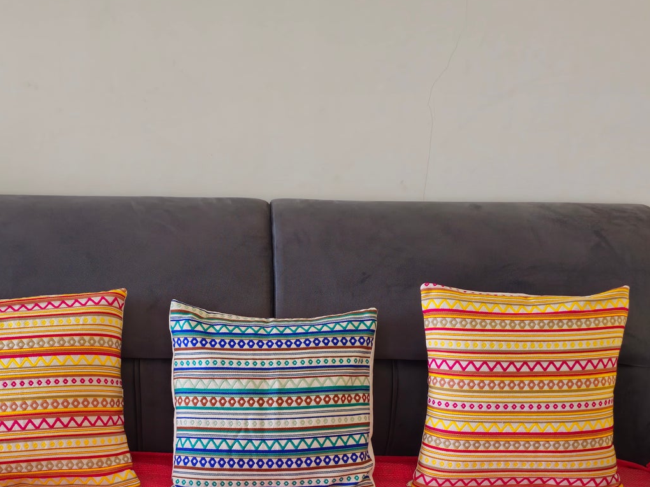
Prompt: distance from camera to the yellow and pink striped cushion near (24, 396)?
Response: 214 centimetres

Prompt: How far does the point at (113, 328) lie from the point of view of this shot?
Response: 221 centimetres

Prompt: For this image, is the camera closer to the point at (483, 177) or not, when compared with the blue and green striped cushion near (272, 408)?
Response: No

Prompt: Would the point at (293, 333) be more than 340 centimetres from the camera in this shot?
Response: No

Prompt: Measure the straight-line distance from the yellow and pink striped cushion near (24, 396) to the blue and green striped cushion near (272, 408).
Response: 46 centimetres

